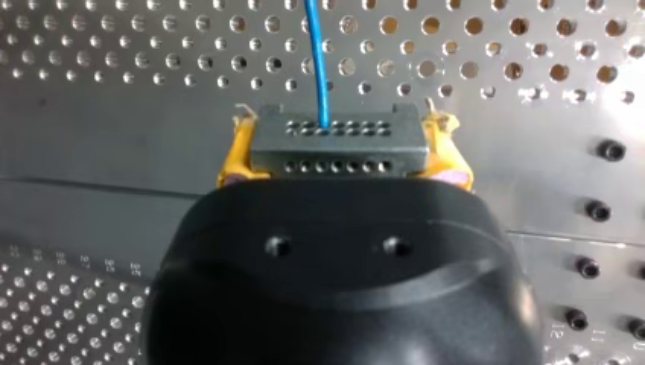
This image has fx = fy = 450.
> Does the surface at column 426, row 15 lie beyond 30 cm of the camera?
A) Yes B) No
B
> What distance is there between the surface at column 260, row 161 and the surface at column 575, row 306?
A) 28.6 cm B) 20.2 cm
B
> How far is it from the surface at column 119, row 324 over to the surface at column 376, row 190?
A) 18.7 cm B) 29.6 cm
B
